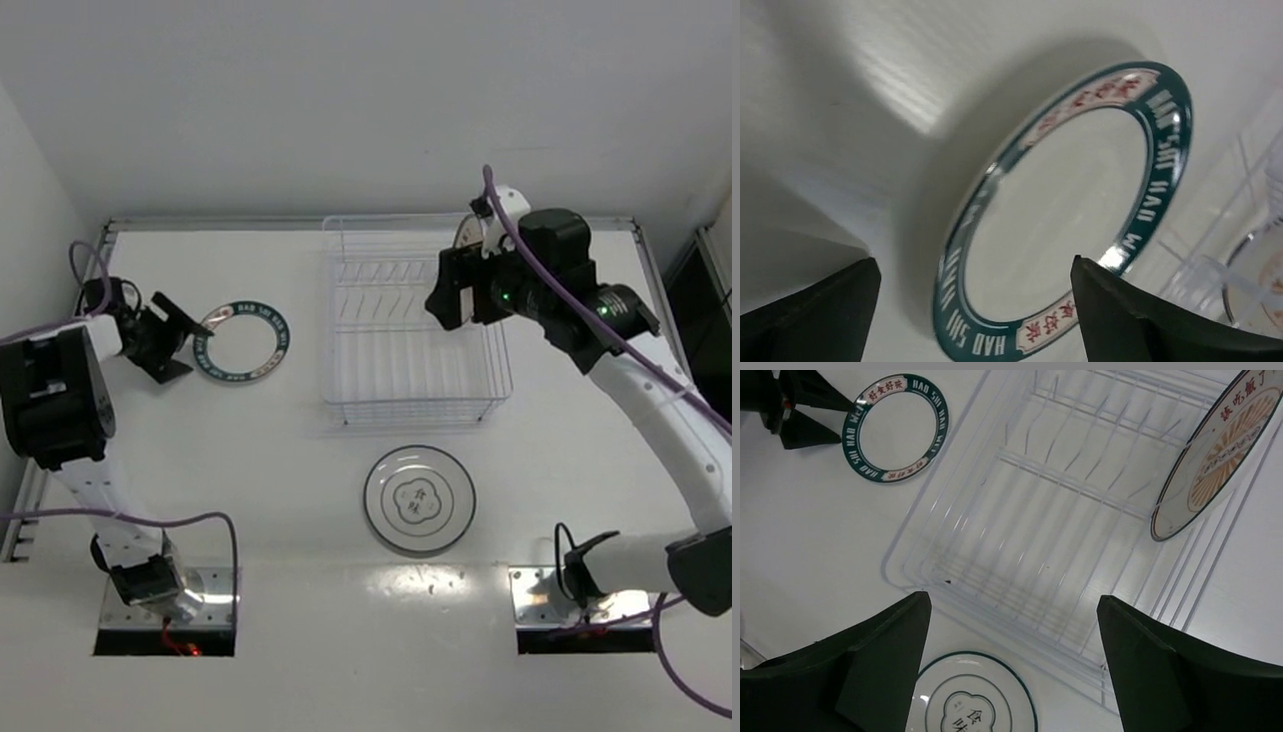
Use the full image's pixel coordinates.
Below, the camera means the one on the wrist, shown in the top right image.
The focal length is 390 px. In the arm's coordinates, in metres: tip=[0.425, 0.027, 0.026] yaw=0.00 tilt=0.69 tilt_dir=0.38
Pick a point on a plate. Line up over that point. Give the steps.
Plate: at (1064, 205)
Spot straight below the gripper: (956, 249)
Gap right in the image: about 0.072 m
Gap up in the image: about -0.013 m (measured in the arm's xy plane; from this camera angle, the point appears above the landing spot)
Image right, in the arm's axes = (cos(yaw), sin(yaw)) = (cos(0.00), sin(0.00)) = (1.000, 0.000)
Image up, in the arm's axes = (-sin(yaw), cos(yaw)) = (0.000, 1.000)
Move = gap right * image right + gap up * image up = 0.072 * (1.000, 0.000) + (-0.013) * (0.000, 1.000) = (0.072, -0.013) m
New position = tip + move = (0.425, 0.027) + (0.072, -0.013) = (0.497, 0.014) m
Length of the move = sqrt(0.072^2 + (-0.013)^2) = 0.073 m
Lined up to begin with (within 0.02 m)? 0.073 >= 0.02, so no
